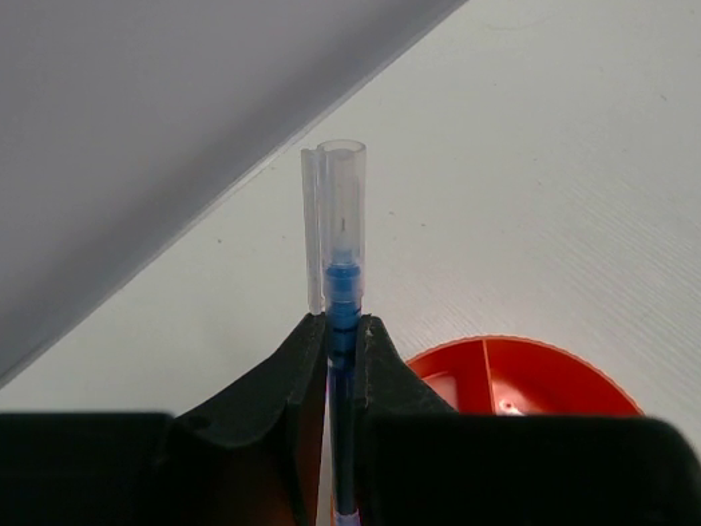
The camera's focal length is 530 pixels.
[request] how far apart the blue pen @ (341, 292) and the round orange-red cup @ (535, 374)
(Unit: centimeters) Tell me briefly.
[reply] The estimated distance from the round orange-red cup @ (535, 374) to the blue pen @ (341, 292) is 16 centimeters.
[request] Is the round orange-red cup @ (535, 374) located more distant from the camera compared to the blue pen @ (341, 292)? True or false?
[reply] true
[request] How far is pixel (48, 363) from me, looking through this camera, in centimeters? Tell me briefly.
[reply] In camera coordinates, pixel (48, 363) has a depth of 36 centimeters.
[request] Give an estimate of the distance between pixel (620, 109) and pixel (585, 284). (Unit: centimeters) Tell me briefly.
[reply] The distance from pixel (620, 109) to pixel (585, 284) is 14 centimeters.
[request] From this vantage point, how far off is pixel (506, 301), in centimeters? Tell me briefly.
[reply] From the lens, pixel (506, 301) is about 34 centimeters away.
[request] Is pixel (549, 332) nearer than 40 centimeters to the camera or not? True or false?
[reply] true
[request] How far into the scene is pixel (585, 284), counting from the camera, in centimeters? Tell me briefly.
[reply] The range from the camera to pixel (585, 284) is 34 centimeters.
